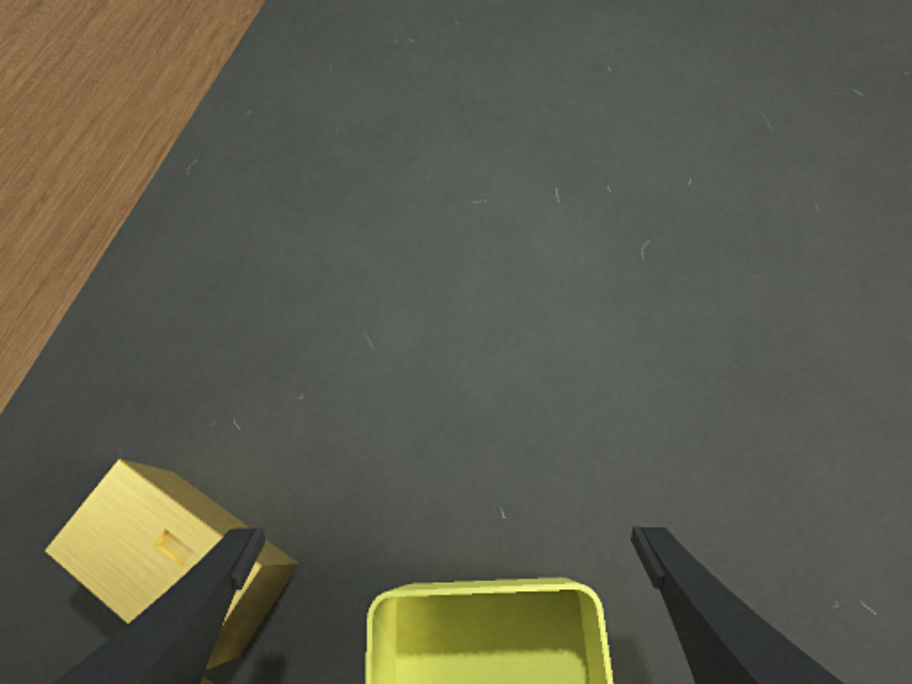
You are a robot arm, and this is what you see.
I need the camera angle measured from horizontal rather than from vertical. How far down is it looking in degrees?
66°
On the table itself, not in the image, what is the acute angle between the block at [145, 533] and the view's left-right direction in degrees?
31°
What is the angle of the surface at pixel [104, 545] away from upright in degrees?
90°
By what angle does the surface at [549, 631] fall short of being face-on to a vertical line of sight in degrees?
0°
